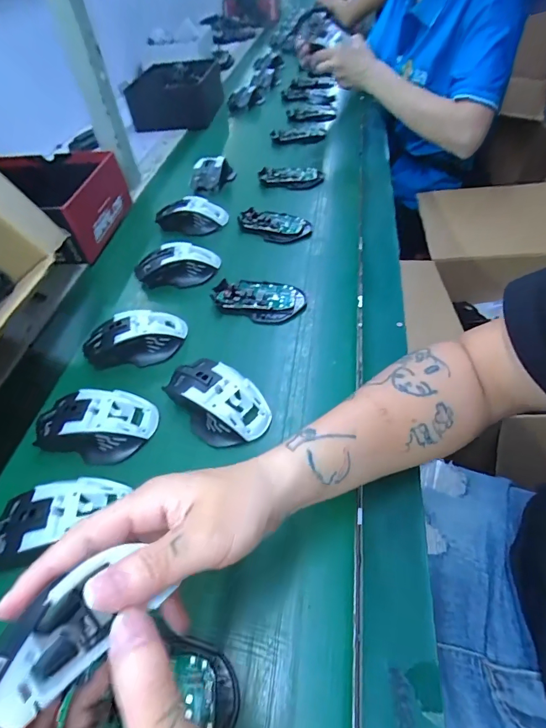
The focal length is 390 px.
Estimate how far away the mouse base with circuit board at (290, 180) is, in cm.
71.1
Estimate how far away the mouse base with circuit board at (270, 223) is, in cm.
60.6
